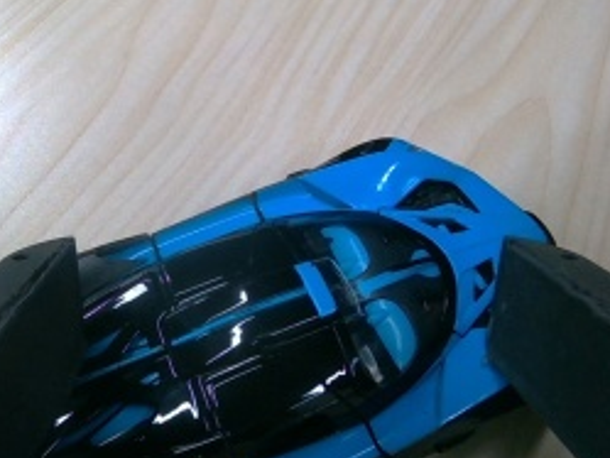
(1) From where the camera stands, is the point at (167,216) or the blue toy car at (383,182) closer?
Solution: the blue toy car at (383,182)
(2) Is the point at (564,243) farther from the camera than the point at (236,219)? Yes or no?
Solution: yes
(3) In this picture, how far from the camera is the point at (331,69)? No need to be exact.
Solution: 7 inches
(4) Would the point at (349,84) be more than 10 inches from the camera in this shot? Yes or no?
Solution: no
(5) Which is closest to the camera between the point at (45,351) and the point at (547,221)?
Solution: the point at (45,351)
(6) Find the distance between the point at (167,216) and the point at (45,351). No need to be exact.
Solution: 3 inches
